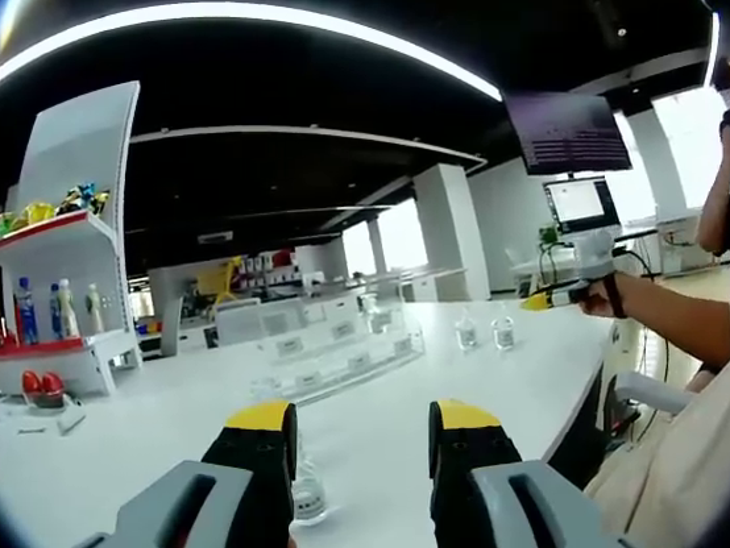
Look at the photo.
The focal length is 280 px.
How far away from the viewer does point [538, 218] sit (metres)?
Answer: 4.28
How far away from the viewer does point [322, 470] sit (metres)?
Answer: 0.25
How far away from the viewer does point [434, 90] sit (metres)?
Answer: 2.71
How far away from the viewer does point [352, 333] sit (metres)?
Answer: 0.57
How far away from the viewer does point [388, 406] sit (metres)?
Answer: 0.39
